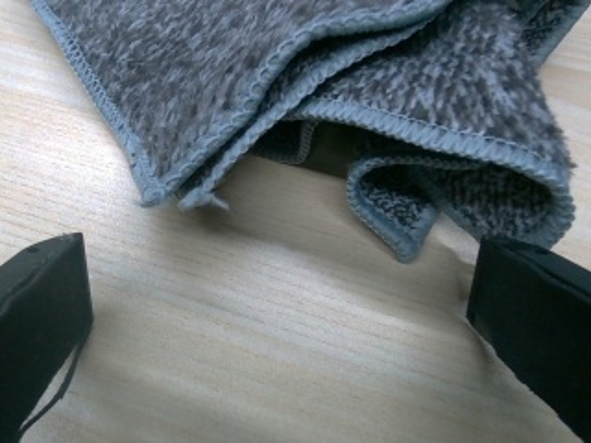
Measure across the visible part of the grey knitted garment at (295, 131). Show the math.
Physical size ≈ 10.5 cm
Endpoints: (113, 131), (558, 131)
Size in pixels = 558 - 113 = 445 px
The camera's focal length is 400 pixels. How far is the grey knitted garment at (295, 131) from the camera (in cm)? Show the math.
Depth = focal length × physical size / size in pixels = 400 × 10.5 / 445 = 9.4 cm
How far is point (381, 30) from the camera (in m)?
0.086
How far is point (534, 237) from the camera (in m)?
0.081
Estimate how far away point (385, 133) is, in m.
0.081
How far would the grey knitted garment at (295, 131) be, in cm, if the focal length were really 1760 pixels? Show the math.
Depth = focal length × physical size / size in pixels = 1760 × 10.5 / 445 = 41.5 cm
